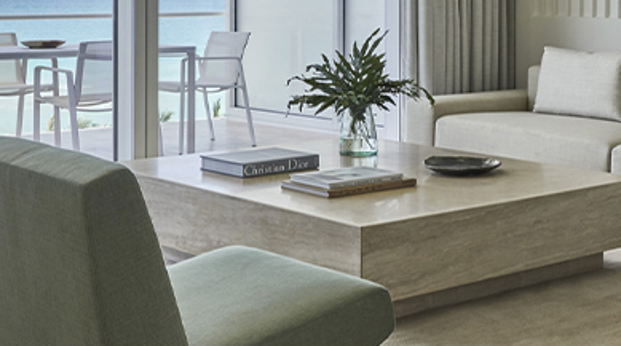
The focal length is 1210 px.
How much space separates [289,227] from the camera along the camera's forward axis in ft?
12.3

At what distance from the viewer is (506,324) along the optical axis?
365cm

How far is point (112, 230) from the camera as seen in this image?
7.01 feet

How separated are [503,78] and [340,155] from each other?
2.68 meters

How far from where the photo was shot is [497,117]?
6.00 meters

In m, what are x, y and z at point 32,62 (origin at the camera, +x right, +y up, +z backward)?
(-1.22, 0.49, -5.47)

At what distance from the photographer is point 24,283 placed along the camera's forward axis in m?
2.37

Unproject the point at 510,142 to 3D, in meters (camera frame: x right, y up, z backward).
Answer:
(0.95, 0.14, -5.70)

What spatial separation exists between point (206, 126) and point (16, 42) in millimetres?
1054

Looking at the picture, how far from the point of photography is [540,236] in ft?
12.8

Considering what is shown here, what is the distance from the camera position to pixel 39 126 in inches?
219

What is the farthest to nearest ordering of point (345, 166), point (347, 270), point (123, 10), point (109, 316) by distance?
1. point (123, 10)
2. point (345, 166)
3. point (347, 270)
4. point (109, 316)

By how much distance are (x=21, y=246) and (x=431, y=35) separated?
4534mm

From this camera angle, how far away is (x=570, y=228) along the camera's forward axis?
13.1 feet

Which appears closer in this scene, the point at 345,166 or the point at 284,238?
the point at 284,238

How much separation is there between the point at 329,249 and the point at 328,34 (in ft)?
10.2

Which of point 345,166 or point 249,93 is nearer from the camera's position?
point 345,166

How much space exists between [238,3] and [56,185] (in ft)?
13.3

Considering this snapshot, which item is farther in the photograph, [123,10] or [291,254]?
[123,10]

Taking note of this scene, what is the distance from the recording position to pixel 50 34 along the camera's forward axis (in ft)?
17.9

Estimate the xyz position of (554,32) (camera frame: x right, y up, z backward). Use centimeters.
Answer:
(139, 80, -681)

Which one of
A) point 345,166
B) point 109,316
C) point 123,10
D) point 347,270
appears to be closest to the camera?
point 109,316

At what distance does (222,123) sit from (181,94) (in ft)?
0.92
